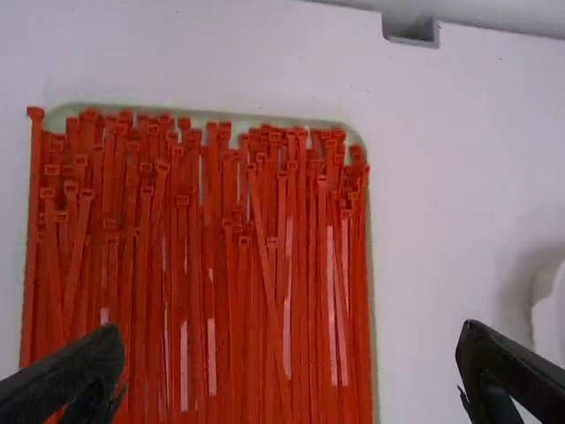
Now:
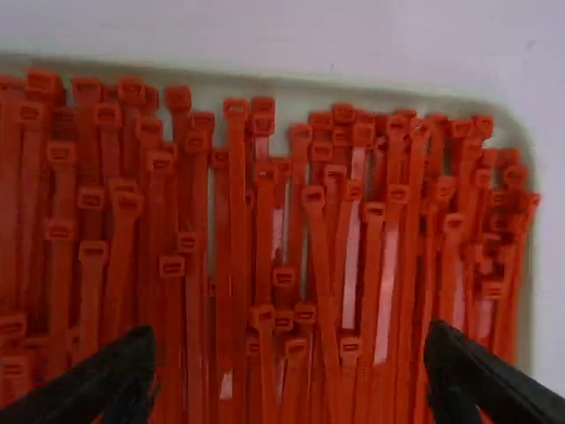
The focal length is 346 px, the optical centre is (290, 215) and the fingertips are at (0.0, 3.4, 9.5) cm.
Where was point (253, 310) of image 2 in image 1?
[222, 220]
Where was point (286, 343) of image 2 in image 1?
[239, 239]
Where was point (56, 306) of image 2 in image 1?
[130, 216]
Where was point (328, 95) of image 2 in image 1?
[258, 120]
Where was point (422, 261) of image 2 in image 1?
[308, 200]
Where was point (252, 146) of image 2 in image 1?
[220, 144]
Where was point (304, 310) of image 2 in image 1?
[248, 223]
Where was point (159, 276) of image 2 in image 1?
[176, 204]
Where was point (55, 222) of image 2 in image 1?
[131, 176]
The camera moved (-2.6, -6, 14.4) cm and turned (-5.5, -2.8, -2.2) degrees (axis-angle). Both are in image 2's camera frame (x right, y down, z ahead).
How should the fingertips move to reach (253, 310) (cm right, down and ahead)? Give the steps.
Match in image 1: (222, 220)
Lens distortion: small
Without the rotation = (222, 220) rotated by (5.5, 2.8, 2.2) degrees = (240, 185)
Shift in y = 185 - 310 = -125 px
Pixels from centre = 185 - 215 = -30 px
Depth = (focal length * move down - pixels from centre * move ahead) / shift = (346 * (-6) - (-30) * 14.4) / (-125) = (-2076 - (-432)) / (-125) = -1644 / (-125) = 13.2 cm
Right of the camera = (x - centre x) * depth / focal length = (253 - 290) * 13.2 / 346 = -1.4 cm
Down from the camera = (y - centre y) * depth / focal length = (310 - 215) * 13.2 / 346 = 3.6 cm
From the fingertips = (right, down, depth) - fingertips = (-1.4, 3.6, 13.2) - (0.0, 3.4, 9.5) = (-1.4, 0.2, 3.7) cm
Between the fingers? no
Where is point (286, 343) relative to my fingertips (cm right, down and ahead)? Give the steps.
Match in image 1: (239, 239)
Lens distortion: small
Without the rotation = (239, 239) rotated by (5.5, 2.8, 2.2) degrees = (256, 204)
Shift in y = 204 - 343 = -139 px
Pixels from centre = 204 - 215 = -11 px
Depth = (focal length * move down - pixels from centre * move ahead) / shift = (346 * (-6) - (-11) * 14.4) / (-139) = (-2076 - (-158.4)) / (-139) = -1917.6 / (-139) = 13.8 cm
Right of the camera = (x - centre x) * depth / focal length = (286 - 290) * 13.8 / 346 = -0.2 cm
Down from the camera = (y - centre y) * depth / focal length = (343 - 215) * 13.8 / 346 = 5.1 cm
From the fingertips = (right, down, depth) - fingertips = (-0.2, 5.1, 13.8) - (0.0, 3.4, 9.5) = (-0.2, 1.7, 4.3) cm
Between the fingers? no
